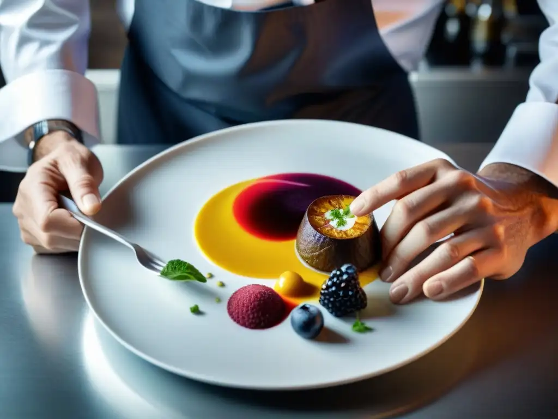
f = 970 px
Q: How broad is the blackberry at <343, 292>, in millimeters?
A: 31
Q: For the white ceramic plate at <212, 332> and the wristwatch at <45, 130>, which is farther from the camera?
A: wristwatch
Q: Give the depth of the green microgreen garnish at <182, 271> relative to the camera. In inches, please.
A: 27.9
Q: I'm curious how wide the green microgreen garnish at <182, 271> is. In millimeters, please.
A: 15
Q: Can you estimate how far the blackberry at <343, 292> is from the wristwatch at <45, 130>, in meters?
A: 0.346
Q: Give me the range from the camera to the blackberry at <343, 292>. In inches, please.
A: 26.3
